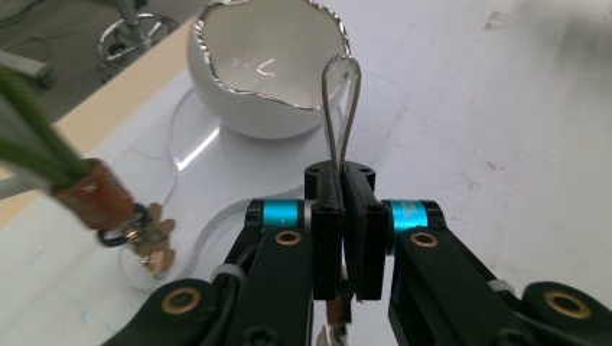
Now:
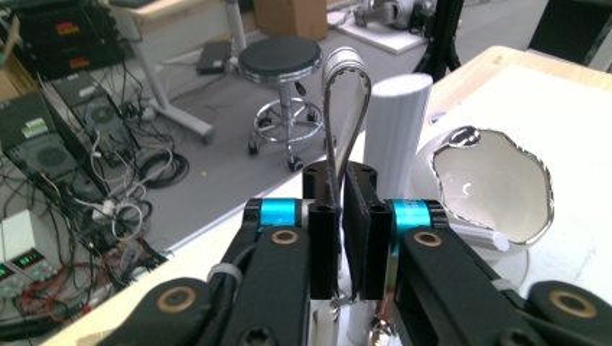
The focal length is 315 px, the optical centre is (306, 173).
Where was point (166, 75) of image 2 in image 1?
out of view
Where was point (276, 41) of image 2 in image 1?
out of view
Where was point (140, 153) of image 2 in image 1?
out of view
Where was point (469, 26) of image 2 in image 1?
out of view
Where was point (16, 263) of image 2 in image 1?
out of view
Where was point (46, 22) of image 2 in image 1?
out of view
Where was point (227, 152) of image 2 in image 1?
[77, 93]
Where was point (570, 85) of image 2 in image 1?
out of view
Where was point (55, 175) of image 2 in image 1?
out of view
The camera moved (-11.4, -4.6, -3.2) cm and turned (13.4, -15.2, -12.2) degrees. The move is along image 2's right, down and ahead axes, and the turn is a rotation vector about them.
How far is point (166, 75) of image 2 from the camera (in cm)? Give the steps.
In image 1: out of view, so can't triangulate
Depth by eye ≈ 213.5 cm
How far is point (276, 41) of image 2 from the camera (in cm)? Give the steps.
In image 1: out of view, so can't triangulate
Depth by eye ≈ 125.6 cm
